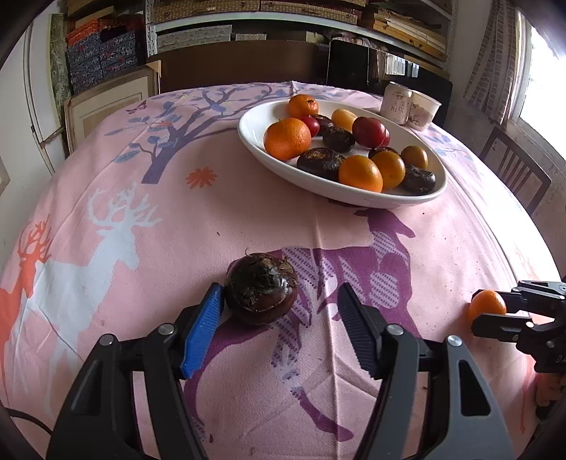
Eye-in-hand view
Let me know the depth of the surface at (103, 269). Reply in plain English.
I'd estimate 127mm.

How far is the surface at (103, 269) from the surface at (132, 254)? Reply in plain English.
Approximately 30mm.

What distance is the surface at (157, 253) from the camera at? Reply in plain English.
145mm.

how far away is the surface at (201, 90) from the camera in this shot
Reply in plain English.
The surface at (201, 90) sits about 429mm away.

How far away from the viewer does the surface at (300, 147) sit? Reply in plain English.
Maybe 189mm.

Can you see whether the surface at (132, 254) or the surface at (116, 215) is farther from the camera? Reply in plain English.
The surface at (116, 215) is further away.

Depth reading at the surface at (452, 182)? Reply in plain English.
Close to 250mm.

